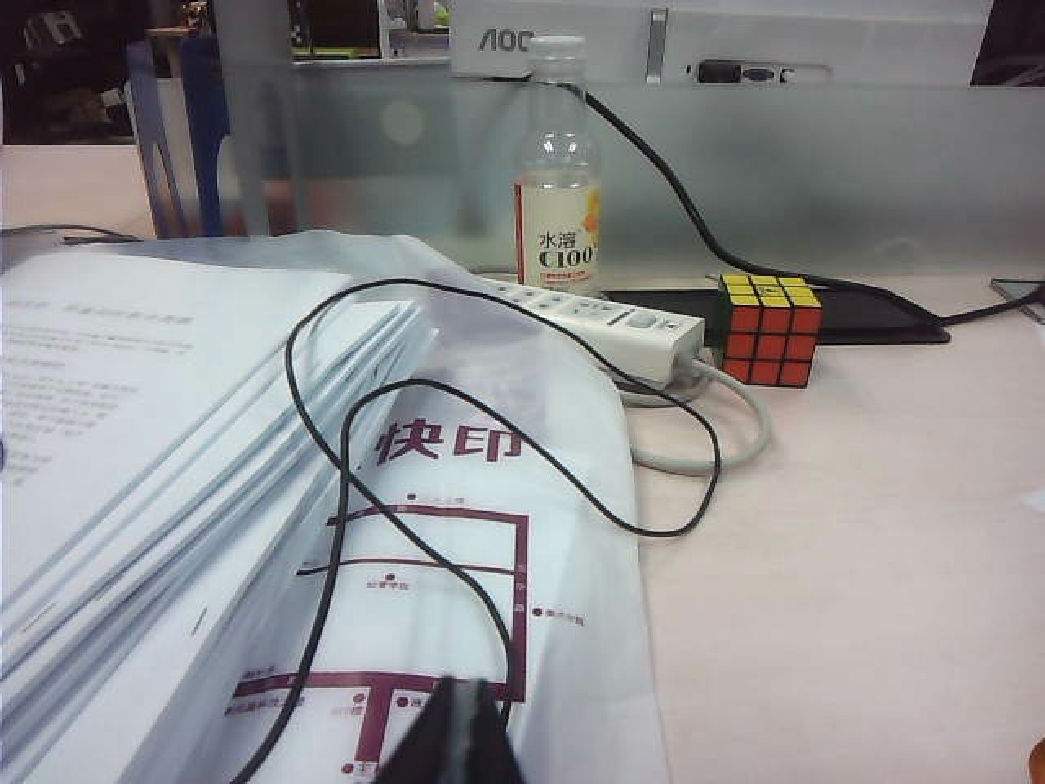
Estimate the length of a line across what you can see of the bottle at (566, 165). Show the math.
Physical span ~ 6.0 cm
Endpoints: (516, 165), (598, 165)
Span in pixels = 598 - 516 = 82 px
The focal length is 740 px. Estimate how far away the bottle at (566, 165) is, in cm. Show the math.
Distance = focal length * physical span / span in pixels = 740 * 6.0 / 82 = 54.1 cm
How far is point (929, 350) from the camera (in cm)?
54.9
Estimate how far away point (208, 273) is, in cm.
42.7
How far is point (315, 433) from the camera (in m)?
0.294
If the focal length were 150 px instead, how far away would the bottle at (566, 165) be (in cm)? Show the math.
Distance = focal length * physical span / span in pixels = 150 * 6.0 / 82 = 11.0 cm
